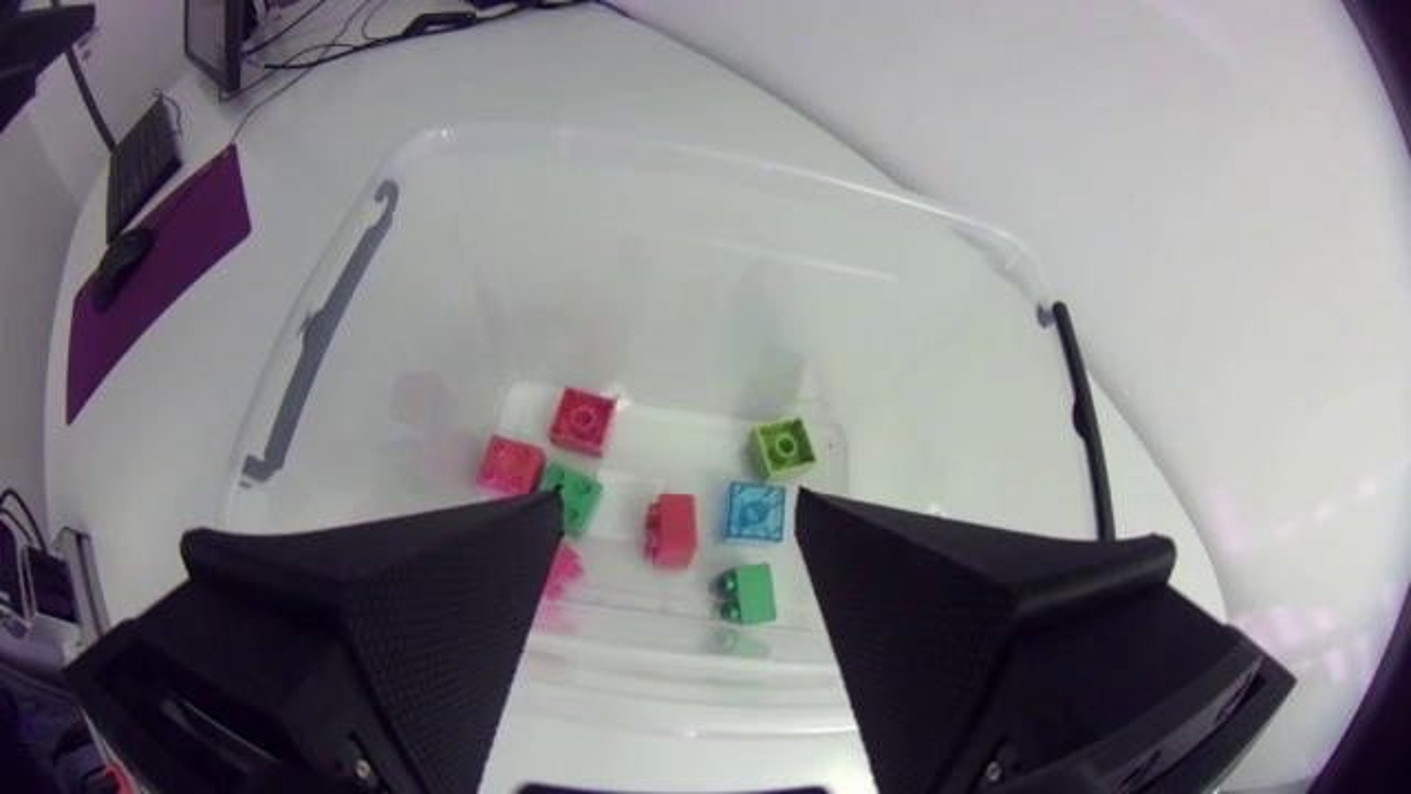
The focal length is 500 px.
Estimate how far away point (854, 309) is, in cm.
23.0
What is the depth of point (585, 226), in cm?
20.5
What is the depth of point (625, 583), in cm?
26.4
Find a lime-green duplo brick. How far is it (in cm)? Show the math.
Position in the image: (781, 448)
Edges: (776, 421), (786, 475)
Apparent size = sqrt((786 - 776)^2 + (475 - 421)^2) = 55 px
Actual size: about 3.4 cm
Depth = focal length * actual size / apparent size = 500 * 3.4 / 55 = 30.9 cm
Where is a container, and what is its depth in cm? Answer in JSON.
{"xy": [733, 290], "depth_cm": 23.0}
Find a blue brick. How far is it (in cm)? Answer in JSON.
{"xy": [752, 499], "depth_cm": 27.6}
